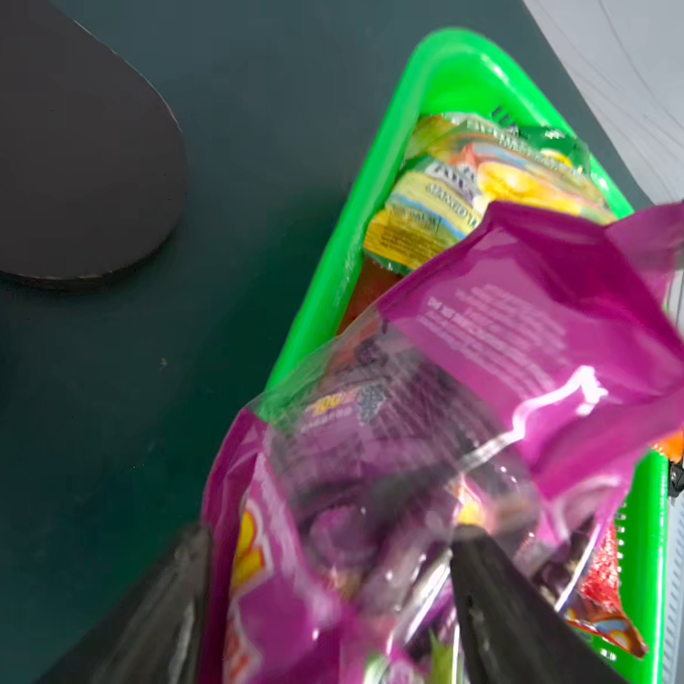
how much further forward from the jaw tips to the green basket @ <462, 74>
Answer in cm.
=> 20.4
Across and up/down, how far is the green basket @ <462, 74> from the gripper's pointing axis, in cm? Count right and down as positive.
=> [7.7, -11.3]
